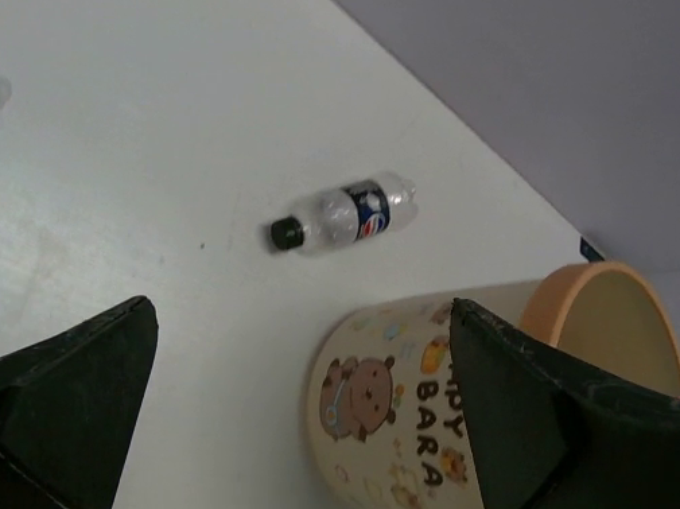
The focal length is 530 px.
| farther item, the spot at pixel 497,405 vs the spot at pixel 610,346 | The spot at pixel 610,346 |
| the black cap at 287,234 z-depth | 0.471m |
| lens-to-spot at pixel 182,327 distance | 0.425m |
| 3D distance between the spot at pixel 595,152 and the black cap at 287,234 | 0.480m |
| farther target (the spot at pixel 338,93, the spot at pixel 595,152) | The spot at pixel 595,152 |
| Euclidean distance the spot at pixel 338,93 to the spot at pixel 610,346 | 0.365m |
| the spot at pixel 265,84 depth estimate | 0.512m |
